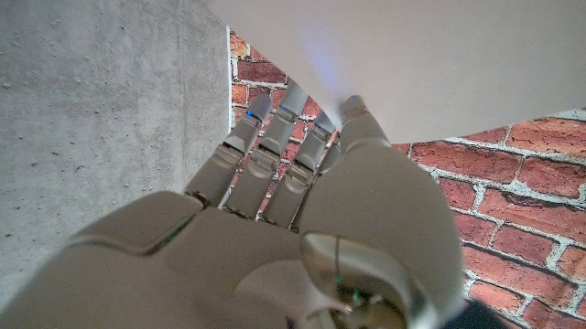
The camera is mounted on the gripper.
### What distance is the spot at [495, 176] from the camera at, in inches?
16.4 in.

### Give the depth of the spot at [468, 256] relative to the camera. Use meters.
0.463 m.

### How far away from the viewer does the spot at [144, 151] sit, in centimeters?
49.2 cm.

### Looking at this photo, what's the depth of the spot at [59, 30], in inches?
12.9 in.

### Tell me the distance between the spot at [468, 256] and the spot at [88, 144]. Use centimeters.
83.5 cm.

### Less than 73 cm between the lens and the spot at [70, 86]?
Yes.

